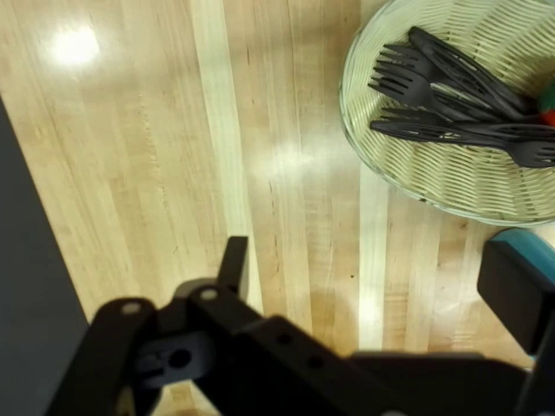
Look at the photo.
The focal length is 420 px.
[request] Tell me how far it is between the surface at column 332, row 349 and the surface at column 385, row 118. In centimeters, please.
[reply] 29
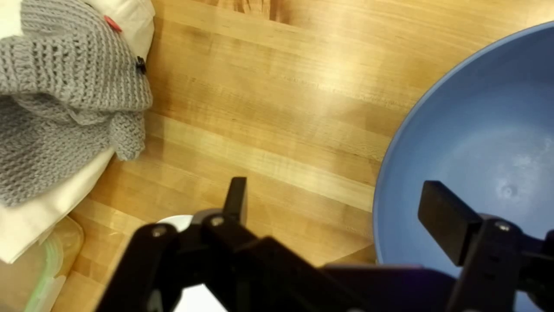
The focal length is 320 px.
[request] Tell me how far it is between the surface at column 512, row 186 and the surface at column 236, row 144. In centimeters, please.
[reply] 27
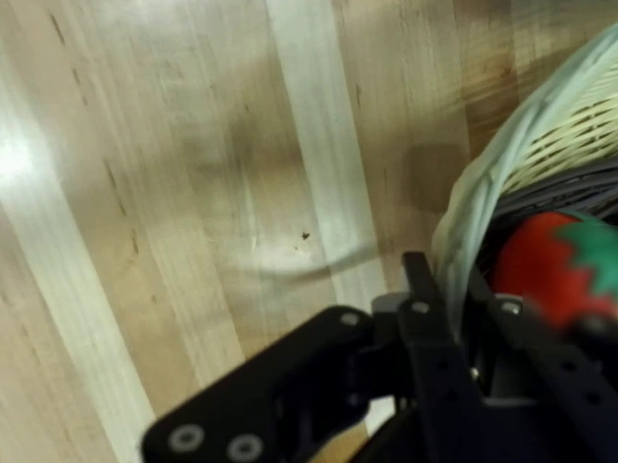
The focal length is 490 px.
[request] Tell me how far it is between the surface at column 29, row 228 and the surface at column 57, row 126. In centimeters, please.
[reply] 5
